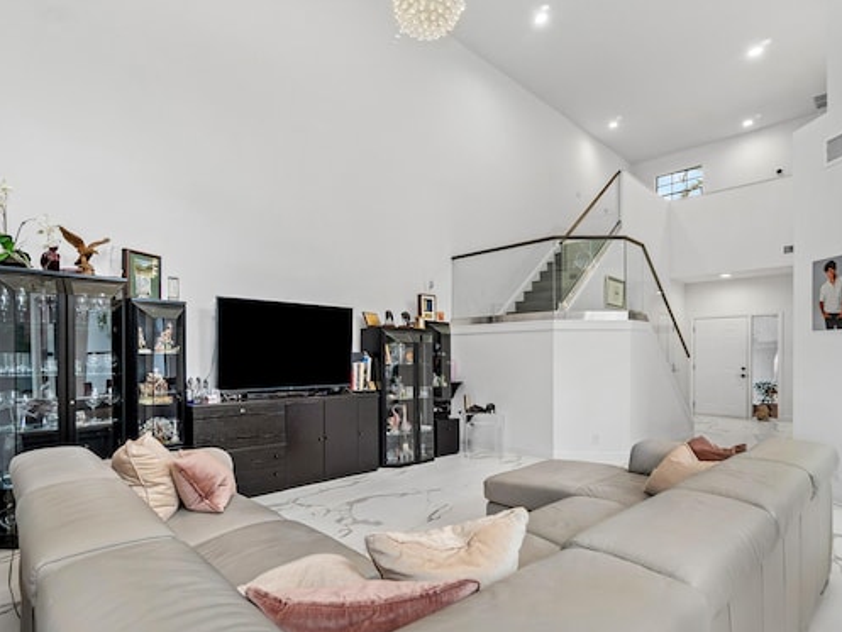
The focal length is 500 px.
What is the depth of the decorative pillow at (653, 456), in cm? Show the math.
Edges: (627, 470), (683, 442)
Real size ≈ 41.7 cm
Size in pixels = √((683 - 627)² + (470 - 442)²) = 63 px
Distance = focal length × real size / size in pixels = 500 × 41.7 / 63 = 331.0 cm
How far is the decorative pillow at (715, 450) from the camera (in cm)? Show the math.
Edges: (686, 441), (745, 451)
Real size ≈ 34.8 cm
Size in pixels = √((745 - 686)² + (451 - 441)²) = 60 px
Distance = focal length × real size / size in pixels = 500 × 34.8 / 60 = 290.0 cm
